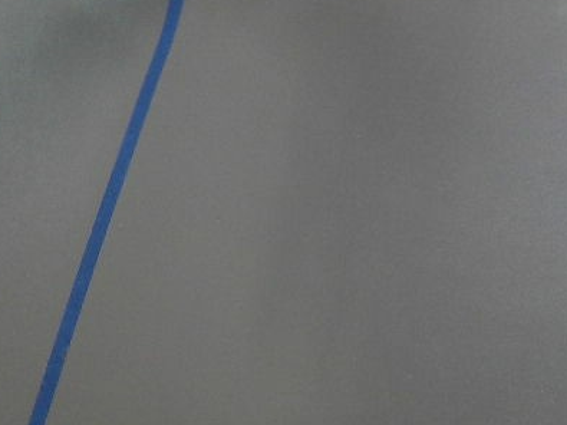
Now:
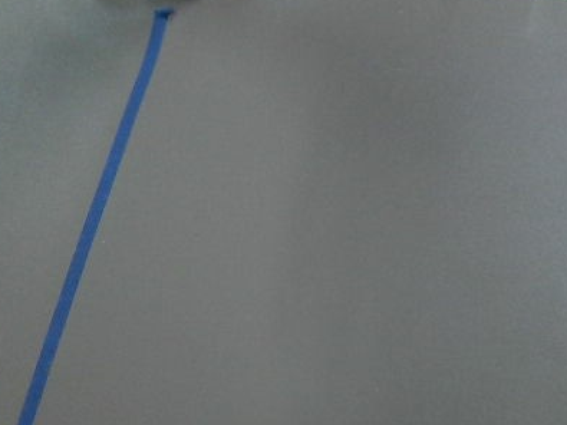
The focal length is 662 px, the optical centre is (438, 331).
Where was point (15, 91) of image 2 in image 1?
[24, 70]
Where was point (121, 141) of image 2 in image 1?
[137, 121]
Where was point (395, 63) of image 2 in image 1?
[422, 42]
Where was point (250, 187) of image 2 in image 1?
[273, 168]
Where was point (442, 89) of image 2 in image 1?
[472, 68]
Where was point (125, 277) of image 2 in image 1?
[143, 262]
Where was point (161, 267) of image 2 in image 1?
[181, 252]
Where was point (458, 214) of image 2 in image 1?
[491, 196]
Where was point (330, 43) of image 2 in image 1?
[355, 21]
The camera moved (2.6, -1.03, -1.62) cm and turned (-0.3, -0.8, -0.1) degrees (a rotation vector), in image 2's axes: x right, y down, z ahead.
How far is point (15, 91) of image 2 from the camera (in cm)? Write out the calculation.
In image 1: (24, 70)
Lens distortion: small
Without the rotation = (24, 70) rotated by (0.3, 0.8, 0.1) degrees = (36, 68)
Disparity in y = 68 − 91 = -23 px
Pixels from centre = 68 − 331 = -263 px
Depth = (focal length × move down − pixels from centre × move ahead) / disparity = (662 × (-1.03) − (-263) × (-1.62)) / (-23) = (-681.86 − 426.06) / (-23) = -1107.92 / (-23) = 48.2 cm
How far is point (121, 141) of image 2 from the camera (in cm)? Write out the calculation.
In image 1: (137, 121)
Lens distortion: small
Without the rotation = (137, 121) rotated by (0.3, 0.8, 0.1) degrees = (148, 118)
Disparity in x = 148 − 121 = 27 px
Pixels from centre = 148 − 438 = -290 px
Depth = (focal length × move right − pixels from centre × move ahead) / disparity = (662 × 2.6 − (-290) × (-1.62)) / 27 = (1721.2 − 469.8) / 27 = 1251.4 / 27 = 46.3 cm
